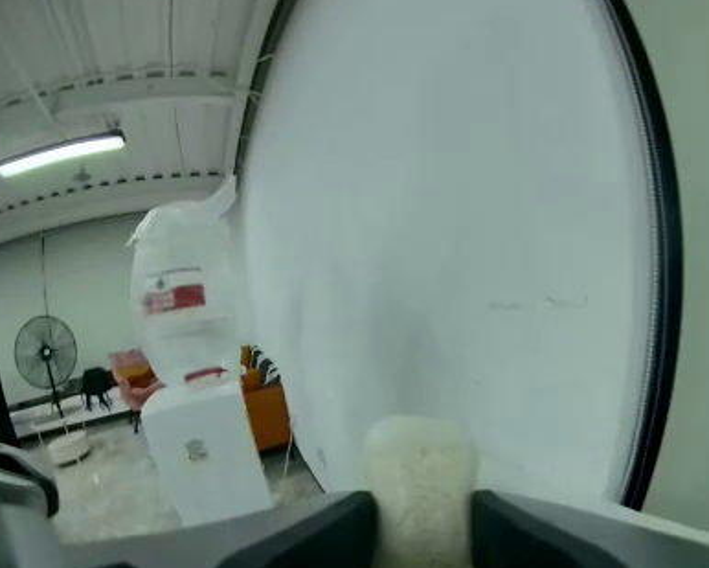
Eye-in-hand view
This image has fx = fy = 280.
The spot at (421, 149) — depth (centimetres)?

Maybe 40.5 cm.

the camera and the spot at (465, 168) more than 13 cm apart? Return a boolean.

true

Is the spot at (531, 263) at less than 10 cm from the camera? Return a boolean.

false

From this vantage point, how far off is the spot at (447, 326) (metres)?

Depth: 0.361 m.

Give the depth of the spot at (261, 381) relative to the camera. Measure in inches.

The depth is 71.7 in.

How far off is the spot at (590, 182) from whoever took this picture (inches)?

It's roughly 7.5 in from the lens.

